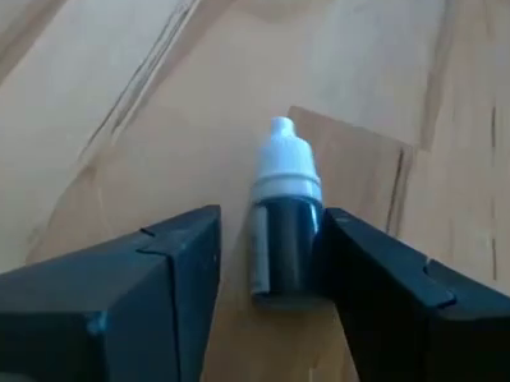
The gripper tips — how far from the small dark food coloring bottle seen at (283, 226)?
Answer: approx. 0.010 m
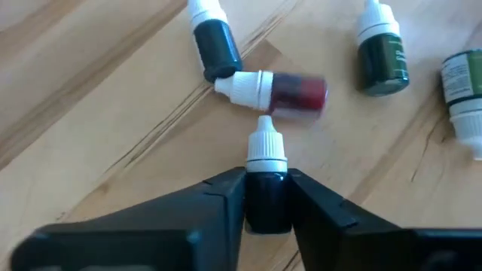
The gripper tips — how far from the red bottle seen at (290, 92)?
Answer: approx. 0.038 m
